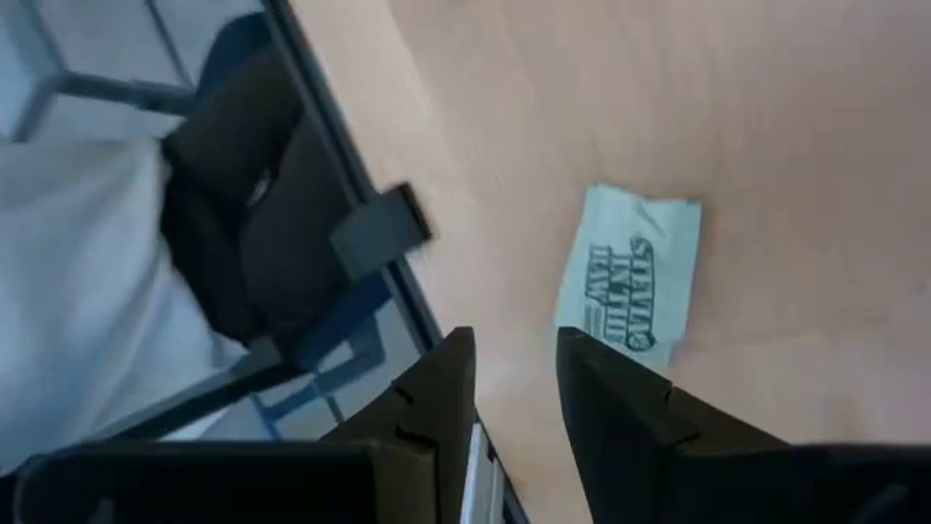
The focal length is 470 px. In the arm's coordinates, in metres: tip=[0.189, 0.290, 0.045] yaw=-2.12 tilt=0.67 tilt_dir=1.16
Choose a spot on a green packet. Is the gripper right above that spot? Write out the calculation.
Green packet: pixel (626, 290)
Where the gripper would land: (597, 274)
Gap right in the image ≈ 0.010 m
Gap up in the image ≈ -0.002 m
Image right, in the arm's axes = (cos(yaw), sin(yaw)) = (cos(-2.12), sin(-2.12)) = (-0.522, -0.853)
Image up, in the arm's axes = (-sin(yaw), cos(yaw)) = (0.853, -0.522)
Move = gap right * image right + gap up * image up = 0.010 * (-0.522, -0.853) + (-0.002) * (0.853, -0.522) = (-0.007, -0.007) m
Goal = tip + move = (0.189, 0.290) + (-0.007, -0.007) = (0.182, 0.283) m
Distance to move = sqrt((-0.007)^2 + (-0.007)^2) = 0.010 m
Lined up (within 0.02 m)? 0.010 < 0.02, so yes
